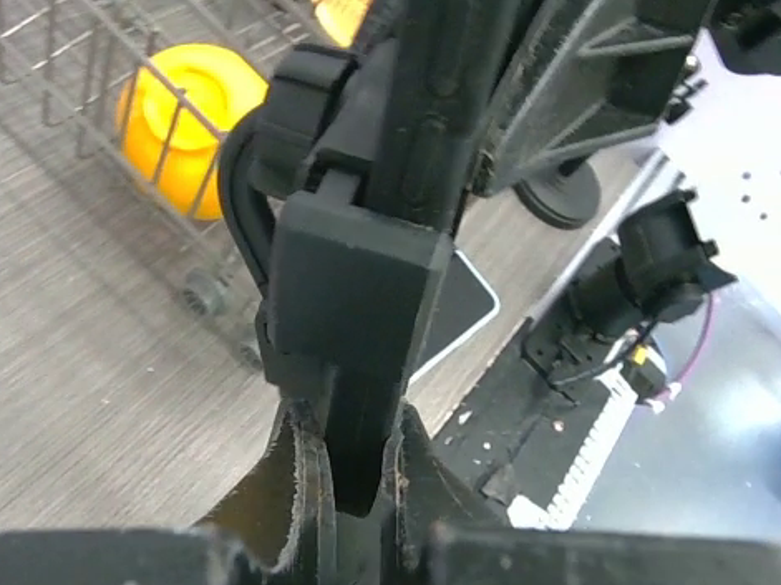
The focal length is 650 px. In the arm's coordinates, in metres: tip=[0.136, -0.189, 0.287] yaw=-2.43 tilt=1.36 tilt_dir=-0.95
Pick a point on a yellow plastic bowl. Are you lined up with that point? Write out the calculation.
Yellow plastic bowl: pixel (221, 83)
Where the gripper would land, going straight down: (156, 557)
Offset right in the image ≈ -0.017 m (as if seen from straight overhead; perspective puts the point's pixel right of the landing spot)
Offset up in the image ≈ 0.247 m
Image right, in the arm's axes = (cos(yaw), sin(yaw)) = (cos(-2.43), sin(-2.43)) = (-0.757, -0.653)
Image up, in the arm's axes = (-sin(yaw), cos(yaw)) = (0.653, -0.757)
Move = offset right · image right + offset up · image up = -0.017 · (-0.757, -0.653) + 0.247 · (0.653, -0.757) = (0.174, -0.176) m
Goal = tip + move = (0.136, -0.189) + (0.174, -0.176) = (0.310, -0.365) m
Distance to move = √(0.174² + (-0.176)²) = 0.247 m
Lined up (within 0.02 m)? 0.247 ≥ 0.02, so no
